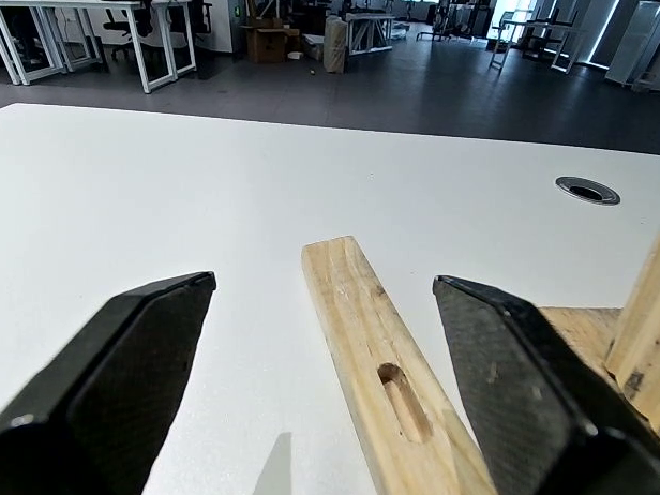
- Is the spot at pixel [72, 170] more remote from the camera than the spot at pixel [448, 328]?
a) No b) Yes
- b) Yes
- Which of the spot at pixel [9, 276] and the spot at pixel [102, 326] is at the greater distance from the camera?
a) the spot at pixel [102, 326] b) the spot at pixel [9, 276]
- b) the spot at pixel [9, 276]
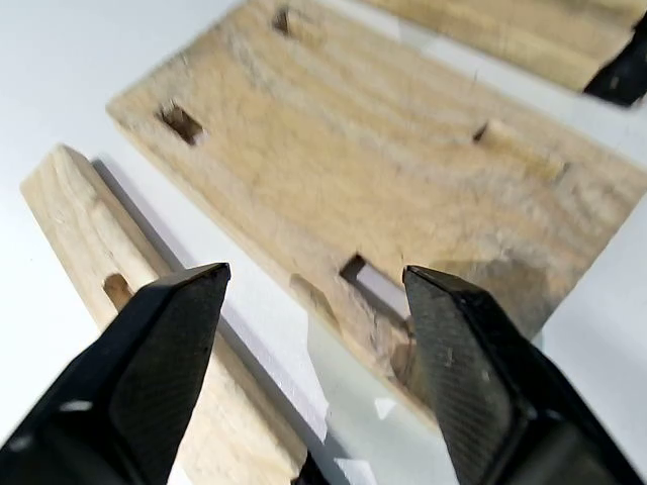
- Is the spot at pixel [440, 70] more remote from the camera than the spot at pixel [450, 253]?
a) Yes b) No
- a) Yes
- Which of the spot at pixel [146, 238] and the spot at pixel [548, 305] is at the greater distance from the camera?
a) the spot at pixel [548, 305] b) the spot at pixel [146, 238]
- b) the spot at pixel [146, 238]
